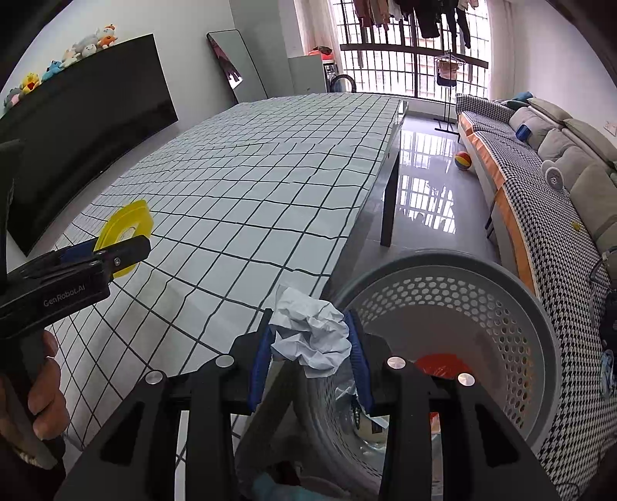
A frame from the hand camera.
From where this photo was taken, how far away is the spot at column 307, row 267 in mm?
about 207 mm
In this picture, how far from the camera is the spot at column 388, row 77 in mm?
about 2659 mm
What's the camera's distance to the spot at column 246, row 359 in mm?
about 79 mm
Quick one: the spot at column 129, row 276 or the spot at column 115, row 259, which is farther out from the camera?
the spot at column 129, row 276
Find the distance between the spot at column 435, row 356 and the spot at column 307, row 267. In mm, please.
about 254 mm
